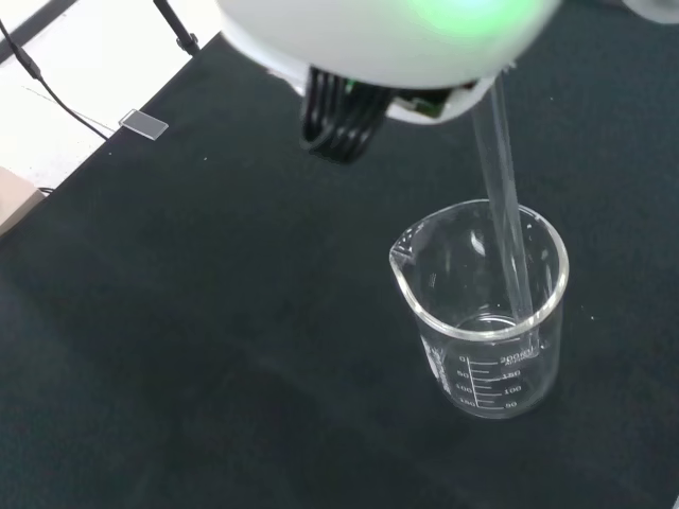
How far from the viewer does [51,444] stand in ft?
1.280

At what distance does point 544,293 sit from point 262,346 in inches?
7.00

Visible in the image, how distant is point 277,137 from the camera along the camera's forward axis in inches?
19.60

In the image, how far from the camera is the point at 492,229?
0.303 meters

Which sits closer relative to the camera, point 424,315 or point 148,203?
point 424,315

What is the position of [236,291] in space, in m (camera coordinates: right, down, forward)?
(-0.070, 0.023, 0.423)

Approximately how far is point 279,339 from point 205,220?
0.122 meters

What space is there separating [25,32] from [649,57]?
2.024 metres

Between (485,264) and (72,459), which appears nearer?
(485,264)

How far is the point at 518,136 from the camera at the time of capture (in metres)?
0.441

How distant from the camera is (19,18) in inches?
79.21

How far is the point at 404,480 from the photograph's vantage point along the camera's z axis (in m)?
0.328

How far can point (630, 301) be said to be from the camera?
1.162ft

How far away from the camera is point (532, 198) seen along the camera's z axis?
0.409 metres

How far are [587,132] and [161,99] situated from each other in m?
0.346

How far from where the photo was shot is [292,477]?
1.125 ft

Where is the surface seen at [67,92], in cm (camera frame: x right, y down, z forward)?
(-75.7, -44.8, 179.9)

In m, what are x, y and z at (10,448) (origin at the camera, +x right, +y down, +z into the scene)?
(-0.201, 0.117, 0.396)

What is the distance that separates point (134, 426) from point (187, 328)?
67 mm

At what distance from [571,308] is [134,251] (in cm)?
29.6

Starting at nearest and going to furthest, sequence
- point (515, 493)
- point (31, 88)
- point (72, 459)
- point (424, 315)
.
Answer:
point (424, 315)
point (515, 493)
point (72, 459)
point (31, 88)

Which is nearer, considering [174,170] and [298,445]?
[298,445]

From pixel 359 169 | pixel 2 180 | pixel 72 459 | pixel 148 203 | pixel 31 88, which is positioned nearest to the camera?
pixel 72 459
